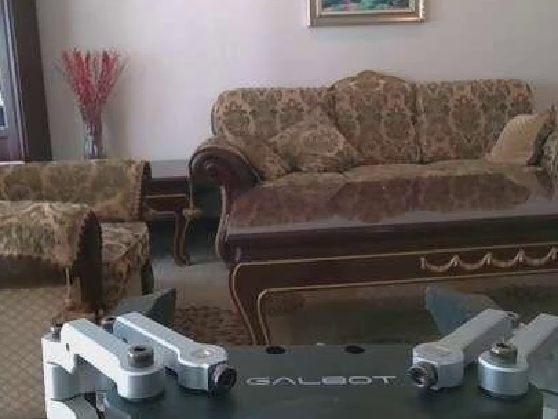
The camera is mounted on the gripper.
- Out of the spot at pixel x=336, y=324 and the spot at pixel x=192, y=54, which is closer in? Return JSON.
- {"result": "spot at pixel x=336, y=324"}
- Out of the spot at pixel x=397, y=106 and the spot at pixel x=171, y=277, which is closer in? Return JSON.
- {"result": "spot at pixel x=171, y=277"}
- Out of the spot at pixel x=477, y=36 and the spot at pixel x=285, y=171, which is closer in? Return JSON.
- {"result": "spot at pixel x=285, y=171"}
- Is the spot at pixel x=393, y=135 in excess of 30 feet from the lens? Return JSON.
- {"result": false}
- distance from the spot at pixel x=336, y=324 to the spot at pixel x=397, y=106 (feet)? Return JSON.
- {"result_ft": 5.7}
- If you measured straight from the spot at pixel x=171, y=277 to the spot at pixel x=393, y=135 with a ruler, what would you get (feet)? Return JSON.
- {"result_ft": 5.3}
